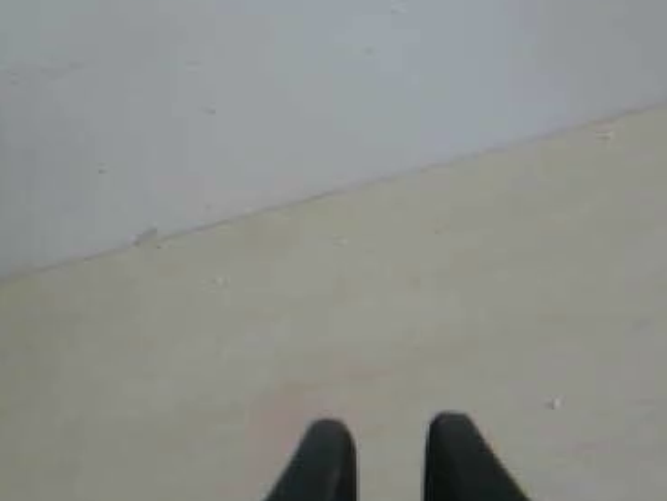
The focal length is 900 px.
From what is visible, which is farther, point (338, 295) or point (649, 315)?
point (338, 295)

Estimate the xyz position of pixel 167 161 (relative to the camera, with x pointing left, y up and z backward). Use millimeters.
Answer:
(126, 68, -695)

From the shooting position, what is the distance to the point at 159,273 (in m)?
0.681

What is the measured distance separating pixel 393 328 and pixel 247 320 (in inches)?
4.21

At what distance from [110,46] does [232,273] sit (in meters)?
0.181

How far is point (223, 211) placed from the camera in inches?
28.33

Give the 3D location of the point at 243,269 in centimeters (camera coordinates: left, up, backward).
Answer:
(6.4, -1.4, -64.8)

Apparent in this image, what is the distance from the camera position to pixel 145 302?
0.647 metres

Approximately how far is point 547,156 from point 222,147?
24.6 centimetres

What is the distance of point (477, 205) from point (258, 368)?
201 mm

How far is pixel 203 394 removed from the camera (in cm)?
52.6

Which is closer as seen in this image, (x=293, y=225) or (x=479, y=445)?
(x=479, y=445)

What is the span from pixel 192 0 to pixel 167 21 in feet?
0.078

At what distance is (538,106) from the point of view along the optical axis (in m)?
0.677

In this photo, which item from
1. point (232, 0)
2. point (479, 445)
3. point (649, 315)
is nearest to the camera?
point (479, 445)

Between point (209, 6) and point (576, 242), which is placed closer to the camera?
point (576, 242)

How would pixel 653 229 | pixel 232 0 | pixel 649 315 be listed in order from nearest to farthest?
pixel 649 315
pixel 653 229
pixel 232 0

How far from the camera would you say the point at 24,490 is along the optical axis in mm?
496

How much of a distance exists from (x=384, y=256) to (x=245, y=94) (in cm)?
16.7

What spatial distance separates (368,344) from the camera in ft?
1.703

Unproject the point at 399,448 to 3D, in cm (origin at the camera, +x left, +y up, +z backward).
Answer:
(-3.2, -9.6, -43.5)

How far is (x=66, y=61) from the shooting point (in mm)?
652

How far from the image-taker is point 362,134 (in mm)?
686
